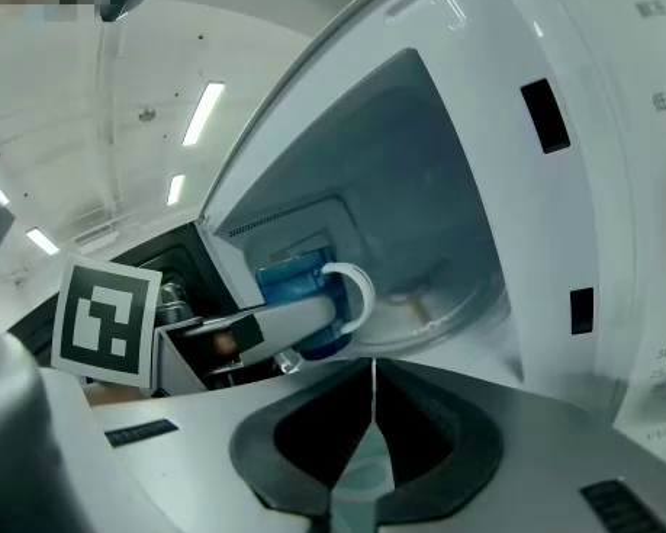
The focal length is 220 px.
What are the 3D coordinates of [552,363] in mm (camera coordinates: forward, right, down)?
(70, 102, 51)

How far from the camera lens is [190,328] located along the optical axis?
127 mm

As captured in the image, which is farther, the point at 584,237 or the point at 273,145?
the point at 273,145

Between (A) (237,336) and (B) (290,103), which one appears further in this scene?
(A) (237,336)

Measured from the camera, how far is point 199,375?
12.4 centimetres

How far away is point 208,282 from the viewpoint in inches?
10.46

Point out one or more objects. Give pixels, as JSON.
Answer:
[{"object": "glass turntable", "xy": [428, 311]}, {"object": "white handle", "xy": [364, 296]}]

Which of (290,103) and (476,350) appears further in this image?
(476,350)

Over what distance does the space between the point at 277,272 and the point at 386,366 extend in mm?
124

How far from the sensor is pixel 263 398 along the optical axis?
7.2 cm

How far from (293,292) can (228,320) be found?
6.0 centimetres

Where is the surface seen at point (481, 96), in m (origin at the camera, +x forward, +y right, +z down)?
(0.049, 0.046, -0.056)

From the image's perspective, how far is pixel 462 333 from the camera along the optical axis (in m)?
0.151

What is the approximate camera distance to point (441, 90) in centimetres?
5.7

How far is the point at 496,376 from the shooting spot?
104 mm

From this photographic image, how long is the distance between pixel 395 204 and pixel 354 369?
320 mm

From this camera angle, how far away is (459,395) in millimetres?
62

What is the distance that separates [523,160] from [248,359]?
17.1 centimetres
